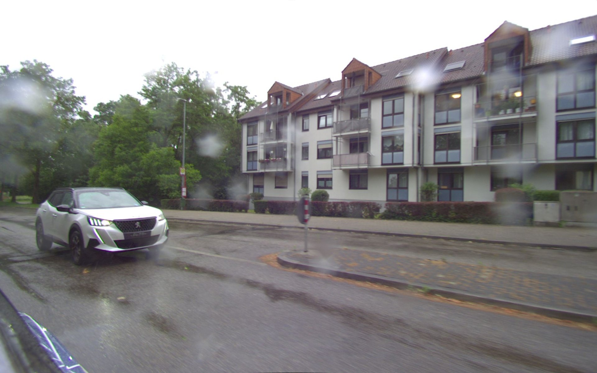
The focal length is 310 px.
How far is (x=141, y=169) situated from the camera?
30556 millimetres

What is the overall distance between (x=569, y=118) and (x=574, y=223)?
9.52 m

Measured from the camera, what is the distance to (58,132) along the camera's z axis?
136 ft

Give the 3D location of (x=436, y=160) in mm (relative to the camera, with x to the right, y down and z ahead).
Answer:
(10094, -1713, 22006)

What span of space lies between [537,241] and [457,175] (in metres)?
19.9

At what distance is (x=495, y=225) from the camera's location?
1189 cm

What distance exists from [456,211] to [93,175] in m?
33.1

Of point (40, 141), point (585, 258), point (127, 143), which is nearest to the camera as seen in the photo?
point (585, 258)

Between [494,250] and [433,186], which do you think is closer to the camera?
[494,250]

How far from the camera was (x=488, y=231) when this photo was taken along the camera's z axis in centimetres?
1035

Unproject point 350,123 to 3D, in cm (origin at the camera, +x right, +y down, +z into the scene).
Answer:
(454, -482, 2483)

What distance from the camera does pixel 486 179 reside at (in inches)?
818

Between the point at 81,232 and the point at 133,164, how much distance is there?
33.9 metres

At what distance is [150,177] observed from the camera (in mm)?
30600

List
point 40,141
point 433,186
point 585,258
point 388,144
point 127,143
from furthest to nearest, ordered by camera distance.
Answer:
1. point 40,141
2. point 127,143
3. point 388,144
4. point 433,186
5. point 585,258

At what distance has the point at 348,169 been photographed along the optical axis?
26.5m

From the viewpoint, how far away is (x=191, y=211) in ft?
74.6

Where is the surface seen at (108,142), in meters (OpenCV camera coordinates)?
(-18.24, -4.14, 30.44)

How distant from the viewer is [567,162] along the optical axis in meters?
18.2

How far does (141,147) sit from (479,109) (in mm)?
29250

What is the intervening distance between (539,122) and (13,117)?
5208cm

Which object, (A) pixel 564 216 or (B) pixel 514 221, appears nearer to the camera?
(A) pixel 564 216

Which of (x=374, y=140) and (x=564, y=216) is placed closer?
(x=564, y=216)
